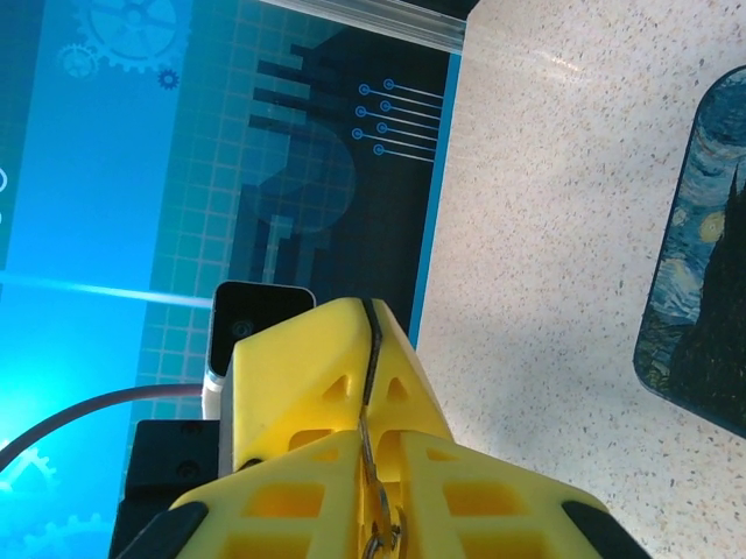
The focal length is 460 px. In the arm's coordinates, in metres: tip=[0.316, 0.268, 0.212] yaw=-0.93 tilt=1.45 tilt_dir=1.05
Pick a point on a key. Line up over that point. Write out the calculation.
Key: pixel (374, 335)
Going straight down, the gripper lands at: (381, 453)
Error right in the picture ≈ 0.012 m
Error up in the picture ≈ 0.020 m
Picture right, in the arm's axes = (cos(yaw), sin(yaw)) = (cos(-0.93), sin(-0.93)) = (0.598, -0.802)
Picture up, in the arm's axes = (-sin(yaw), cos(yaw)) = (0.802, 0.598)
Move = error right * picture right + error up * picture up = 0.012 * (0.598, -0.802) + 0.020 * (0.802, 0.598) = (0.023, 0.002) m
New position = tip + move = (0.316, 0.268) + (0.023, 0.002) = (0.339, 0.270) m
Distance to move = sqrt(0.023^2 + 0.002^2) = 0.023 m
Lined up already (within 0.02 m)? 0.023 >= 0.02, so no
